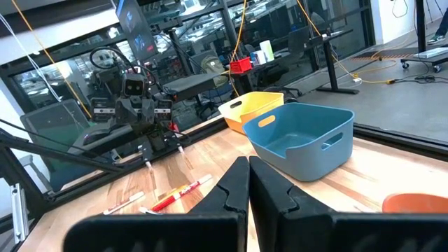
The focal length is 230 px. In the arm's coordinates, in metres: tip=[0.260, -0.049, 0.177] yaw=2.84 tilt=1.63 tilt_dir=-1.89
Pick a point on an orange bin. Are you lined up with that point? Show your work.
Orange bin: at (411, 203)
Going straight down, the gripper lands: below the image
Offset right in the image ~ 0.121 m
Offset up in the image ~ 0.079 m
Image right, in the arm's axes = (cos(yaw), sin(yaw)) = (cos(2.84), sin(2.84)) = (-0.955, 0.297)
Image up, in the arm's axes = (-sin(yaw), cos(yaw)) = (-0.297, -0.955)
Move = offset right * image right + offset up * image up = 0.121 * (-0.955, 0.297) + 0.079 * (-0.297, -0.955) = (-0.139, -0.040) m
Target = tip + move = (0.260, -0.049) + (-0.139, -0.040) = (0.121, -0.089) m
Distance to move = sqrt((-0.139)**2 + (-0.040)**2) = 0.145 m
Lined up (within 0.02 m)? 0.145 >= 0.02, so no
